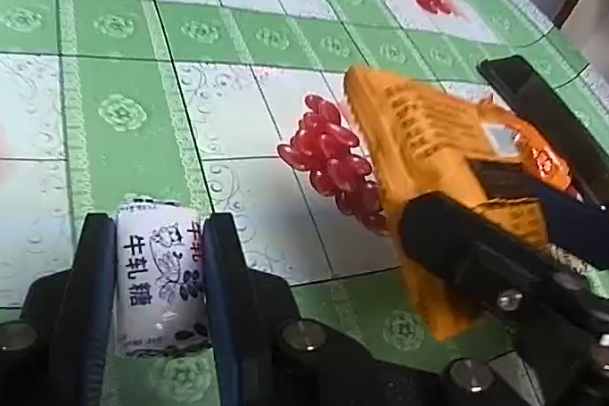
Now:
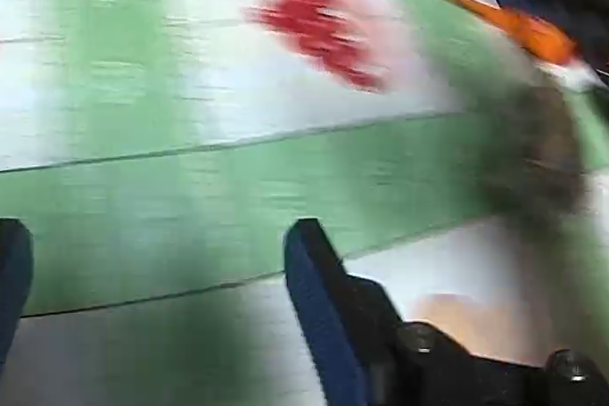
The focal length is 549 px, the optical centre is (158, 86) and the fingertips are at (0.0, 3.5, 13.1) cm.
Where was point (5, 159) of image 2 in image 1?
[10, 295]
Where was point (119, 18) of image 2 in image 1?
[136, 145]
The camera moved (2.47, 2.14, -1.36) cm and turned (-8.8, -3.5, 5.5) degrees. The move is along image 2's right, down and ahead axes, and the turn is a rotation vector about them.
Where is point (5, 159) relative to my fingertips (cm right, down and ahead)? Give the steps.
Same point in image 1: (10, 295)
Lens distortion: significant, but it mostly cancels in the depth
Corrected for the turn = (10, 295) rotated by (8.8, 3.5, -5.5) degrees = (67, 212)
Shift in x = 67 − 5 = 62 px
Pixels from centre = 67 − 158 = -91 px
Depth = (focal length × move right − pixels from centre × move ahead) ÷ shift = (549 × 2.47 − (-91) × (-1.36)) ÷ 62 = (1356.03 − 123.76) ÷ 62 = 1232.27 ÷ 62 = 19.9 cm
Right of the camera ≈ -5.8 cm
Down from the camera ≈ 2.7 cm
From the fingertips = (right, down, depth) − fingertips = (-5.8, 2.7, 19.9) − (0.0, 3.5, 13.1) = (-5.8, -0.8, 6.8) cm
Between the fingers? no
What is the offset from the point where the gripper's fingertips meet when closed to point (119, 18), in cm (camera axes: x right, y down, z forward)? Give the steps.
Same point in image 1: (136, 145)
Lens distortion: small
Corrected for the turn = (136, 145) rotated by (8.8, 3.5, -5.5) degrees = (171, 61)
Shift in x = 171 − 119 = 52 px
Pixels from centre = 171 − 158 = 13 px
Depth = (focal length × move right − pixels from centre × move ahead) ÷ shift = (549 × 2.47 − 13 × (-1.36)) ÷ 52 = (1356.03 − (-17.68)) ÷ 52 = 1373.71 ÷ 52 = 26.4 cm
Right of the camera = (x − centre x) × depth ÷ focal length = (119 − 158) × 26.4 ÷ 549 = -1.9 cm
Down from the camera = (y − centre y) × depth ÷ focal length = (18 − 86) × 26.4 ÷ 549 = -3.3 cm
From the fingertips = (right, down, depth) − fingertips = (-1.9, -3.3, 26.4) − (0.0, 3.5, 13.1) = (-1.9, -6.8, 13.3) cm
Between the fingers? no
